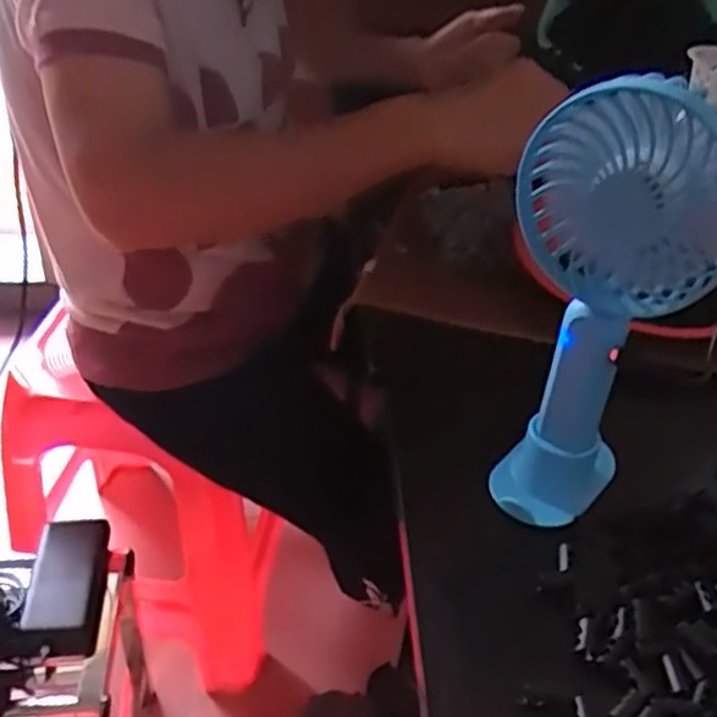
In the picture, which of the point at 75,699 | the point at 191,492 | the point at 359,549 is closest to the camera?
the point at 75,699

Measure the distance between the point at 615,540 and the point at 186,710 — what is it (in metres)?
0.87

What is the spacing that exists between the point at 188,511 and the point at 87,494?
0.41m

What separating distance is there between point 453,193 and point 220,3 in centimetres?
28.4

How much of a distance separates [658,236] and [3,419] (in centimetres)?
88.5

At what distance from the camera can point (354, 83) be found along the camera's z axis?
928mm

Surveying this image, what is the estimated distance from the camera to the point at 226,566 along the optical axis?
3.520 ft

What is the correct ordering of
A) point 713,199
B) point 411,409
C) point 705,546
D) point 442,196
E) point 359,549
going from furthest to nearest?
point 359,549 > point 442,196 > point 411,409 > point 705,546 > point 713,199

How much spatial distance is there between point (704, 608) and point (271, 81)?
65.6 cm

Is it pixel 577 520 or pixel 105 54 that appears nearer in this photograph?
pixel 577 520

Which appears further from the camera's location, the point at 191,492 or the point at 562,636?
the point at 191,492

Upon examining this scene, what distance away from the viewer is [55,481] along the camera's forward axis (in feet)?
3.83

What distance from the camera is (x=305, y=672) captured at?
1.22 meters

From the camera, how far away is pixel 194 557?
106.5 centimetres

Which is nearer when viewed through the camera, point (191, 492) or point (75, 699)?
point (75, 699)

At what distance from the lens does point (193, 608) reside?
3.570 ft

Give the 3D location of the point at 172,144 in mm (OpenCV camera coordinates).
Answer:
(-129, -149, 578)

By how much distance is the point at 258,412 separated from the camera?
2.766 ft

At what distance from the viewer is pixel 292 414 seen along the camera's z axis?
2.757ft

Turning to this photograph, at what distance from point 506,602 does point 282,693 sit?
32.23 inches

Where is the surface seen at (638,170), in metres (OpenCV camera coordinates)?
(0.119, -0.080, 0.349)

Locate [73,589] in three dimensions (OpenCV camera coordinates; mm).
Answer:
(-298, 242, 857)

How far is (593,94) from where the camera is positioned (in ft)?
1.16
